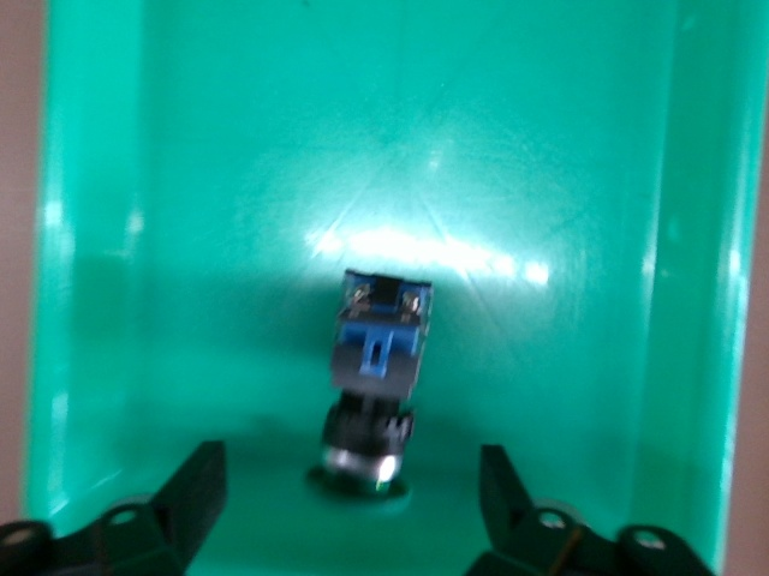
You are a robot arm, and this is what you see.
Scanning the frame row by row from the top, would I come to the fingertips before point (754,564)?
yes
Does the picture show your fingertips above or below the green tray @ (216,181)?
below
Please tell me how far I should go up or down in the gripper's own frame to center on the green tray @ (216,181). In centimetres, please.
10.0 cm up
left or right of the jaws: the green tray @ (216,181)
left
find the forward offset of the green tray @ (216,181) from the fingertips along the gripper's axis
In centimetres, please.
3.8 cm
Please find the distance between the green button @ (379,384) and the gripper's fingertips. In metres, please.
0.031 m
